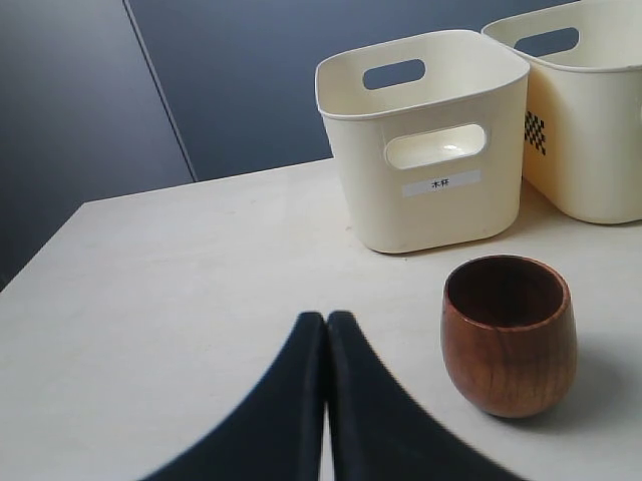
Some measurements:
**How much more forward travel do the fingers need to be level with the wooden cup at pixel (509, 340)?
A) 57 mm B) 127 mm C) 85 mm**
B) 127 mm

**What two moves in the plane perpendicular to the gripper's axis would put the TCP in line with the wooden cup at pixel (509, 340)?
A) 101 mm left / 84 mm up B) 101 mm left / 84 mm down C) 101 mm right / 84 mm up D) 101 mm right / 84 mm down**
D) 101 mm right / 84 mm down

